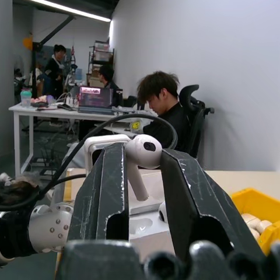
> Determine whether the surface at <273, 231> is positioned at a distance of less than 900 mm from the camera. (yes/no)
yes
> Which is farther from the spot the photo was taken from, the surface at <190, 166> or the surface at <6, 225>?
I'd go with the surface at <6, 225>.
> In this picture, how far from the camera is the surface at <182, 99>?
The camera is 1378 mm from the surface at <182, 99>.
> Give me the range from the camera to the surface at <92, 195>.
64 mm from the camera.
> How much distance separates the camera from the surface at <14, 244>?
I'd estimate 260 mm.
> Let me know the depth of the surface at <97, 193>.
It's about 64 mm away.
